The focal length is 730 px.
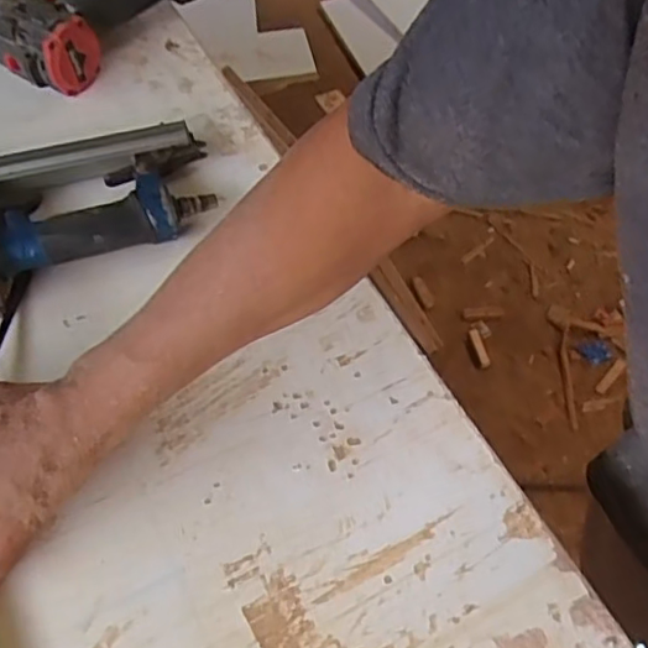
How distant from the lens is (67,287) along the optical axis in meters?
0.508

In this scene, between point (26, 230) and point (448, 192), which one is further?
point (26, 230)

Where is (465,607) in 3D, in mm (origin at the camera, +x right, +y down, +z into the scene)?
(78, 157, 396)

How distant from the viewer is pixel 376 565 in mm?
409

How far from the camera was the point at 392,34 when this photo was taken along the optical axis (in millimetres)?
2094

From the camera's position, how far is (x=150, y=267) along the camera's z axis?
526 millimetres

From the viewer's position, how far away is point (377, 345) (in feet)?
1.615

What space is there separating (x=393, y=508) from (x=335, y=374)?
9.9 centimetres

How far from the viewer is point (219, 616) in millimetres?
394

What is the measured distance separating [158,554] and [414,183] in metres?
0.248

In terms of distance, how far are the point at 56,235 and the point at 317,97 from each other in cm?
137.9

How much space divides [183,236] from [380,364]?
0.175 m

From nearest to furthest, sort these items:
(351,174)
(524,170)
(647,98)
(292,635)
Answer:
(647,98), (524,170), (351,174), (292,635)

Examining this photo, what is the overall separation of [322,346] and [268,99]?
4.223 ft

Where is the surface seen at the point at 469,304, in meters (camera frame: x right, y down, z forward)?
(0.294, -0.038, 1.466)

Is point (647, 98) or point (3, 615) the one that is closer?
point (647, 98)

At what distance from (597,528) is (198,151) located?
20.62 inches

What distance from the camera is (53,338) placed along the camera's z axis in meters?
0.494

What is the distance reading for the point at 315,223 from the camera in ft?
1.177

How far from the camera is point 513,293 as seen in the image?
149.1 centimetres

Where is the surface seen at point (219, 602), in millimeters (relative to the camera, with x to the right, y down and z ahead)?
(-57, 153, 398)

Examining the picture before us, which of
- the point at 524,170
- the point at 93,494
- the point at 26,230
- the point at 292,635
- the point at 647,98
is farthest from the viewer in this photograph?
the point at 26,230

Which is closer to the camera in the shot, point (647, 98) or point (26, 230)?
point (647, 98)
